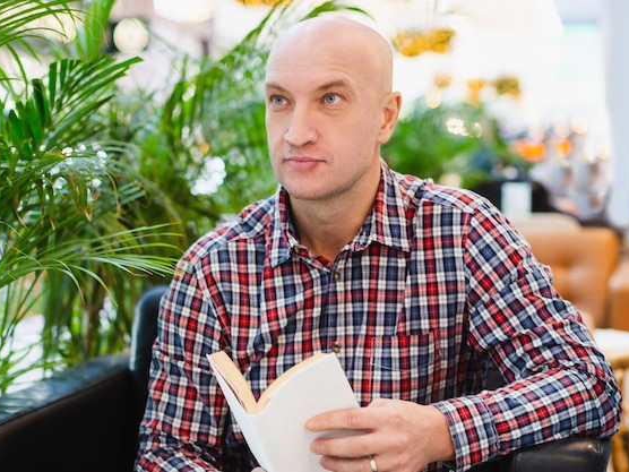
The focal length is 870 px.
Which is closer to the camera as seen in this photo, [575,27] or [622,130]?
[622,130]

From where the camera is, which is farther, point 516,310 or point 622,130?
point 622,130

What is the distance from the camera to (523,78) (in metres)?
14.1

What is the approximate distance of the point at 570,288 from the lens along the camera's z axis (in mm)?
4076

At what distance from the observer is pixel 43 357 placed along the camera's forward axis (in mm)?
1960

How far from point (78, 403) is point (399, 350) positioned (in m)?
0.58

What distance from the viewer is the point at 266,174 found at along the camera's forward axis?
8.37 ft

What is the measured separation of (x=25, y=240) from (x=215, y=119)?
95cm

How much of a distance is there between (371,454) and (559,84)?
1440 cm

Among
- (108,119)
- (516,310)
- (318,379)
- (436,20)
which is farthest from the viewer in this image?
(436,20)

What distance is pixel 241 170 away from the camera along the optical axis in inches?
93.2

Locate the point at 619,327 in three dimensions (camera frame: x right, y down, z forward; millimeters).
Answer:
(1312, 394, 3737)

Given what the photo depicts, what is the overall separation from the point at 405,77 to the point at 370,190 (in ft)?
37.1

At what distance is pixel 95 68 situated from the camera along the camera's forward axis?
1417mm

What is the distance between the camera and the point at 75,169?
51.6 inches

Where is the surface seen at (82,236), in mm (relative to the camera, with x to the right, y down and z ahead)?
(-483, 0, 1794)

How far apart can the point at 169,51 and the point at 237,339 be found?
1213mm

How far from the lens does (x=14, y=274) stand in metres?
1.28

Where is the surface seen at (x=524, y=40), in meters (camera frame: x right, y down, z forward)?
(1.31, -1.22, 5.42)

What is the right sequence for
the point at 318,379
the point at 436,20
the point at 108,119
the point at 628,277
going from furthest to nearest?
the point at 628,277 → the point at 436,20 → the point at 108,119 → the point at 318,379

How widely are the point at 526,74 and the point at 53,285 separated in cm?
1358

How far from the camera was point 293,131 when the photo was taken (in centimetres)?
141

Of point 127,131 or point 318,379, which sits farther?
point 127,131
